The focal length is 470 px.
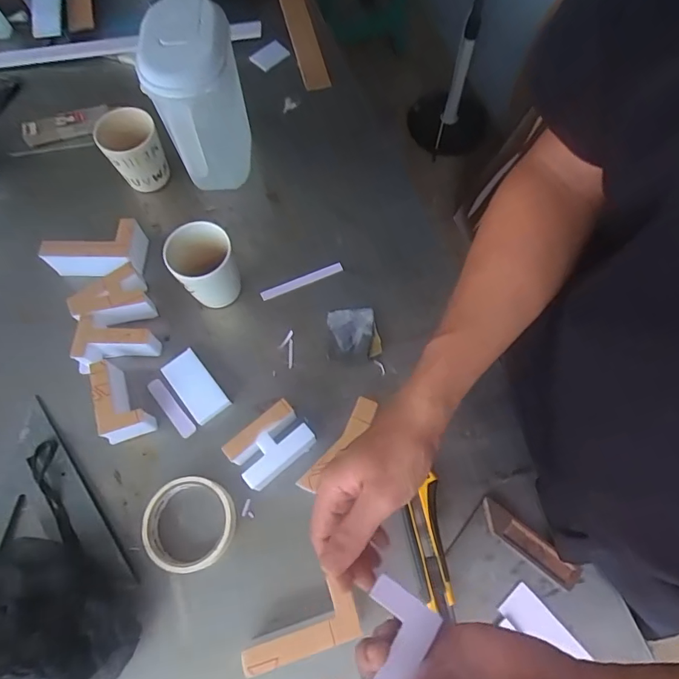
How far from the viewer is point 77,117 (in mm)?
717

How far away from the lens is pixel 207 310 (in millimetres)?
597

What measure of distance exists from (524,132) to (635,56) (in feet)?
3.389

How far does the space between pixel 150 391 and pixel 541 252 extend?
0.453 metres

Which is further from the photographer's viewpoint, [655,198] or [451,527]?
[451,527]

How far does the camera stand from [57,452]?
20.88 inches

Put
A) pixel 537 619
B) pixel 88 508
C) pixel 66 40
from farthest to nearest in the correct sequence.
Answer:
pixel 66 40 → pixel 88 508 → pixel 537 619

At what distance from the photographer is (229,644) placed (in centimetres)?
46.4

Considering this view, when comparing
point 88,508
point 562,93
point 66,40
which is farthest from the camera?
point 66,40

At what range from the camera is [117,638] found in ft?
1.435

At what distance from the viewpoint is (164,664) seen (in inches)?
17.90

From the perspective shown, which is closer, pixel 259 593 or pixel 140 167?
pixel 259 593

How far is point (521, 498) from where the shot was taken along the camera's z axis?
0.498 metres

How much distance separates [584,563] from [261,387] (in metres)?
0.385

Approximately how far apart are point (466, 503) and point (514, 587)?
0.089 meters

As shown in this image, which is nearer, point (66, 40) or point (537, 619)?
point (537, 619)

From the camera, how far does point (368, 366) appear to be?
557 mm

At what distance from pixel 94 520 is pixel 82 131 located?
22.60 inches

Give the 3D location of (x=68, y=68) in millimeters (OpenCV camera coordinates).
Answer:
(-470, -471, 814)

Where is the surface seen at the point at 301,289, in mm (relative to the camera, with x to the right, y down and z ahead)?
(-48, -64, 602)

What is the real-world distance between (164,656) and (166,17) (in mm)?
671

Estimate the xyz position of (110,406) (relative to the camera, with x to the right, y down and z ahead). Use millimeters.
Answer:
(-249, 73, 509)

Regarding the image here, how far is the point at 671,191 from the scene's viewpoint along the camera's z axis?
26.1 cm
